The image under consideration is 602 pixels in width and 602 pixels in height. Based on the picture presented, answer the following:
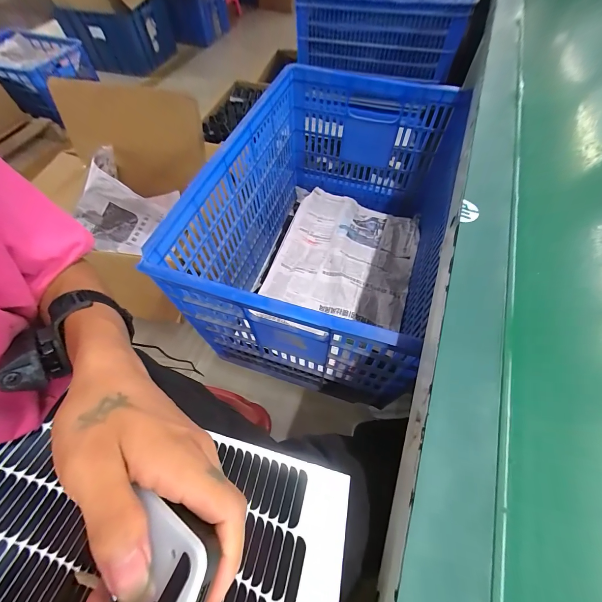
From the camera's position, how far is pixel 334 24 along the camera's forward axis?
0.94 metres

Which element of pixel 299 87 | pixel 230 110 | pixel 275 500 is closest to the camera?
pixel 275 500

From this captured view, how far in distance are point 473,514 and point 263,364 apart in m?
0.55

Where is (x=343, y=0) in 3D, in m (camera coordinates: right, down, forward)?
(0.126, -0.899, 0.862)

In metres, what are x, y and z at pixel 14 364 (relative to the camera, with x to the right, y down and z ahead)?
(-0.217, 0.048, 0.218)

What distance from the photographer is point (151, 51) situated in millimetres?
1924

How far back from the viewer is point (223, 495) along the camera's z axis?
0.15 metres

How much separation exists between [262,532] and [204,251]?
46.8 centimetres

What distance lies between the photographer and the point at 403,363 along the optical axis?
1.415 feet

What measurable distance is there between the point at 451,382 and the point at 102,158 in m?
1.22

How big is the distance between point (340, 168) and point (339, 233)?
1.289ft

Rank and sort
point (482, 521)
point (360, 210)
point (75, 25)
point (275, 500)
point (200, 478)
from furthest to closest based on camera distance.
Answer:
point (75, 25) → point (360, 210) → point (275, 500) → point (482, 521) → point (200, 478)

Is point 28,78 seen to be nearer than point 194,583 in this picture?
No

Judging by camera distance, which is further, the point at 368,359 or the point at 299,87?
the point at 299,87

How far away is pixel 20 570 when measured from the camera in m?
0.23

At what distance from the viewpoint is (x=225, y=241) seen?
2.067 ft

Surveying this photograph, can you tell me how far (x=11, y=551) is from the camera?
234 millimetres

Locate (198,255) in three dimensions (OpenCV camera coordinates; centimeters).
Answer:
(-19.3, -8.7, 54.6)

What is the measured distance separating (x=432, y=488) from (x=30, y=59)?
2555 mm

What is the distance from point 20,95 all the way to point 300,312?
2116mm

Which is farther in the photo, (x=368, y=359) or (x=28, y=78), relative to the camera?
(x=28, y=78)

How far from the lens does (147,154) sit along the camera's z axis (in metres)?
1.12

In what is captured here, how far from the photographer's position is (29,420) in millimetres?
256
